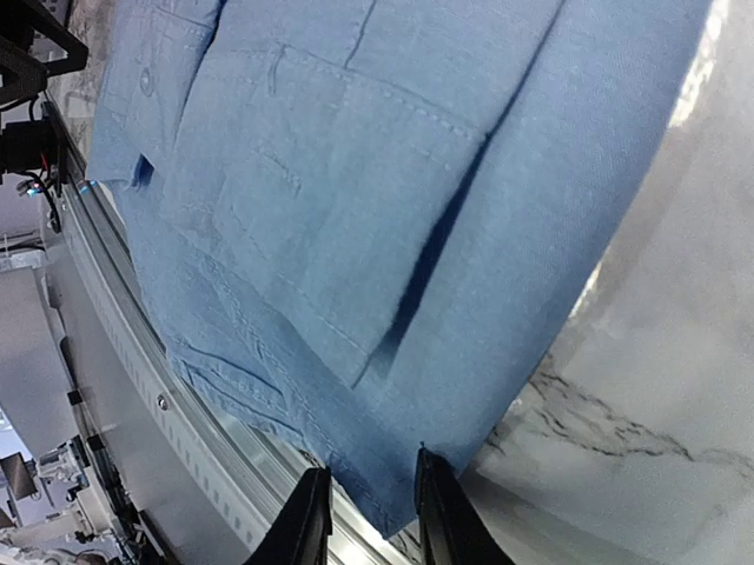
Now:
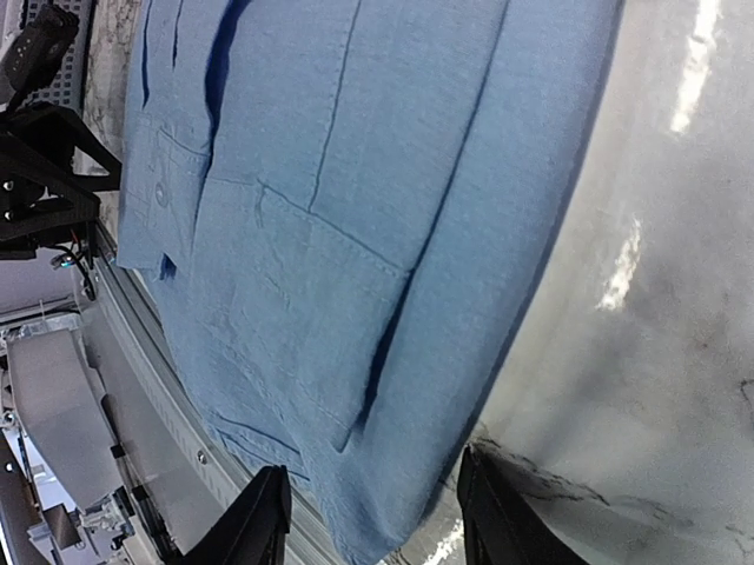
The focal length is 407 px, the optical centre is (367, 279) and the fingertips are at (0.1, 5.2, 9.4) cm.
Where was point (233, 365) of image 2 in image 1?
[209, 282]
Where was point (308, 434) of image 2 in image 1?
[303, 368]
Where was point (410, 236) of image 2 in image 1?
[492, 88]
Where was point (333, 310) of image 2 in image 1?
[369, 186]
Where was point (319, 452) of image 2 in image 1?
[319, 391]
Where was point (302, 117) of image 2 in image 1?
out of view
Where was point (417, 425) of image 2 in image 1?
[488, 342]
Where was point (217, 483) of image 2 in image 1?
[177, 432]
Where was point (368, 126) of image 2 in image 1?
out of view
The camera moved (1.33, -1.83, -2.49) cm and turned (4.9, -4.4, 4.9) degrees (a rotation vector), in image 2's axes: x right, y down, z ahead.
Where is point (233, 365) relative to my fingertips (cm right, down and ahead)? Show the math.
Match in image 1: (209, 282)
Lens distortion: too large to triangulate
Depth ≈ 14.5 cm
Right of the camera ≈ -5.0 cm
Down from the camera ≈ 3.2 cm
Offset = (right, down, depth) - fingertips = (-5.0, 3.2, 14.5) - (0.1, 5.2, 9.4) = (-5.1, -2.0, 5.1) cm
Would closing now pinch that exact spot? no
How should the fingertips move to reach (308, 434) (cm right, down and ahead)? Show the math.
Match in image 1: (303, 368)
Lens distortion: too large to triangulate
Depth ≈ 12.1 cm
Right of the camera ≈ -1.9 cm
Down from the camera ≈ 4.9 cm
Offset = (right, down, depth) - fingertips = (-1.9, 4.9, 12.1) - (0.1, 5.2, 9.4) = (-2.0, -0.3, 2.7) cm
Would closing now pinch that exact spot? no
